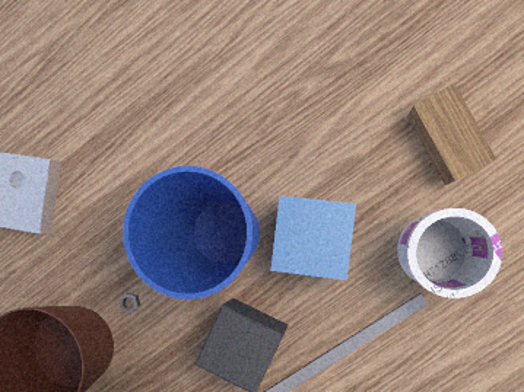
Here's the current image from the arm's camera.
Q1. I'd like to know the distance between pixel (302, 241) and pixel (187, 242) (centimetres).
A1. 8.4

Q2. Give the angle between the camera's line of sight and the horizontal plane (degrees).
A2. 82

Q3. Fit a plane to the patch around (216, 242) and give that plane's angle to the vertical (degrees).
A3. 90

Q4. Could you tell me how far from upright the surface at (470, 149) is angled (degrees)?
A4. 90

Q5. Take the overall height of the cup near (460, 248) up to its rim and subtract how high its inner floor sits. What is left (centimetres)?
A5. 6.6

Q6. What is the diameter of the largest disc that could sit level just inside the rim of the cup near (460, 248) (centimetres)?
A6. 4.0

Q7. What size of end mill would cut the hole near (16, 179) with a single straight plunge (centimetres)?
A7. 1.2

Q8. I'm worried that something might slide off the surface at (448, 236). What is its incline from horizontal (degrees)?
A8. 0

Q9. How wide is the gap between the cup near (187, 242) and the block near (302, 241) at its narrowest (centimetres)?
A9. 1.1

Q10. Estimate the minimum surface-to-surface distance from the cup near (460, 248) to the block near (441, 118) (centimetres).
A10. 1.8

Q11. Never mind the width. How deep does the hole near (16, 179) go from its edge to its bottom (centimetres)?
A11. 0.5

